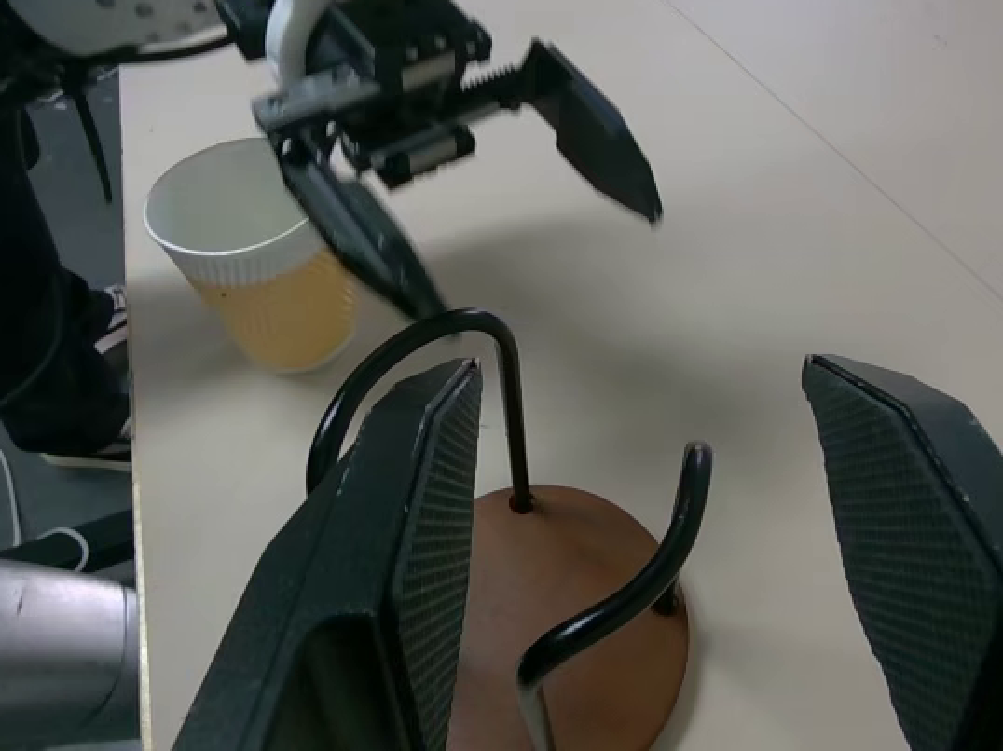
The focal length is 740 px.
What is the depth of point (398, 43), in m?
0.21
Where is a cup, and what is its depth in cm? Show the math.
Location: (220, 211)
Opposite edges: (188, 156), (317, 366)
Size in pixels = √((317 - 188)² + (366 - 156)²) = 246 px
Physical size ≈ 9.9 cm
Distance = focal length × physical size / size in pixels = 740 × 9.9 / 246 = 29.8 cm
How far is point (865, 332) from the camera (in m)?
0.34
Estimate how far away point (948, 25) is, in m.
0.53
